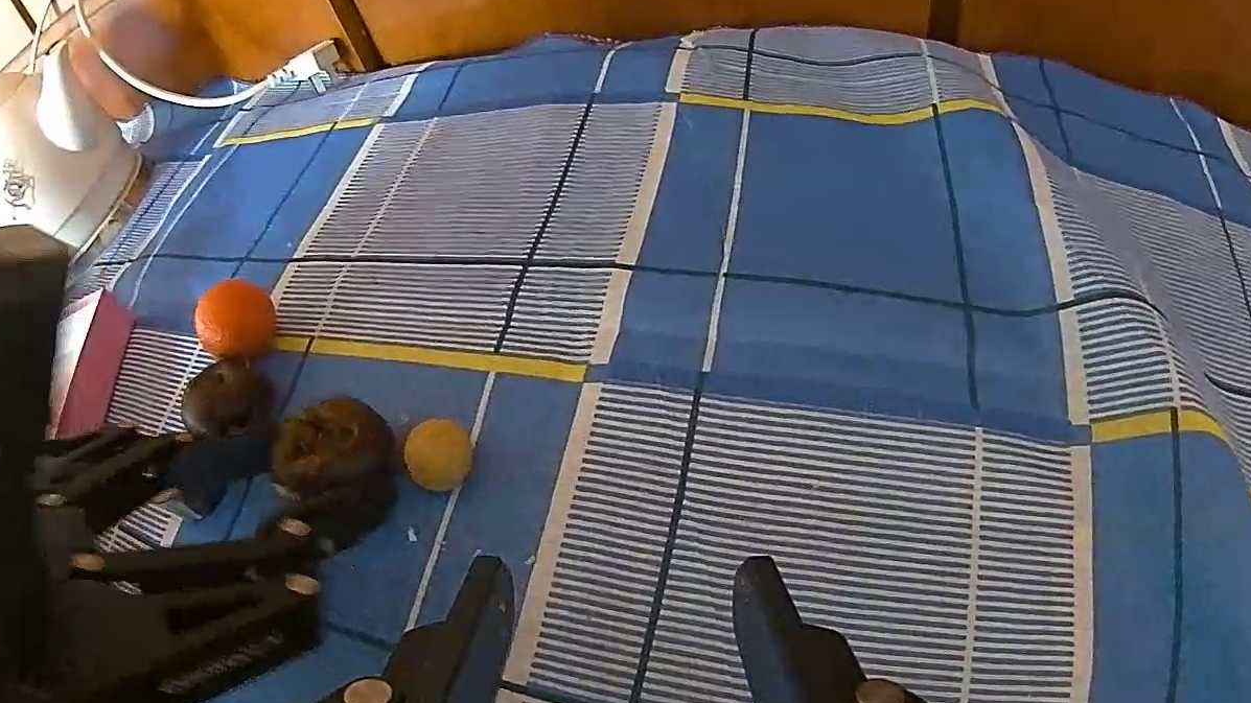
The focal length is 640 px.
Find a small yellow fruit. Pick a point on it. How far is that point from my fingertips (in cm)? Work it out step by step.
Where the fingertips would meet: at (628, 576), depth ~ 12.9 cm
Small yellow fruit: at (435, 451), depth ~ 20.6 cm
Forward = object depth - fingertip depth = 20.6 - 12.9 = 7.7 cm
Right of the fingertips ~ -6.3 cm
Down from the fingertips ~ -1.9 cm
Distance = sqrt(forward**2 + right**2 + down**2) = sqrt(7.7**2 + (-6.3)**2 + (-1.9)**2) = 10.1 cm
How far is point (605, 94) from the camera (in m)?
0.303
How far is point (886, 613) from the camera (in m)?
0.170
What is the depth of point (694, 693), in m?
0.169
